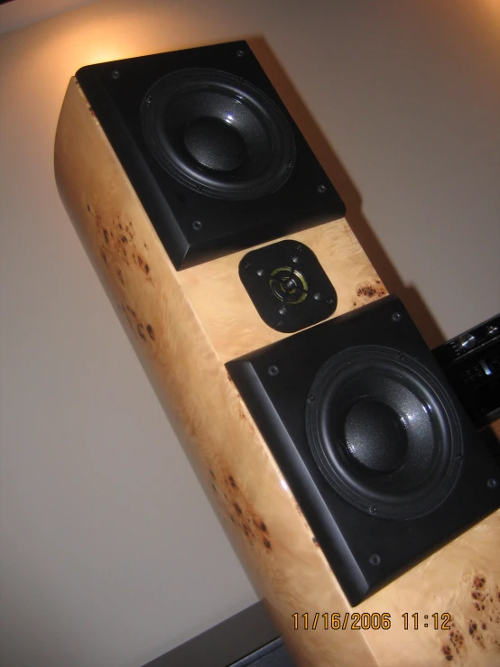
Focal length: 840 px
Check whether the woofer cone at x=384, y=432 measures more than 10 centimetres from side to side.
Yes.
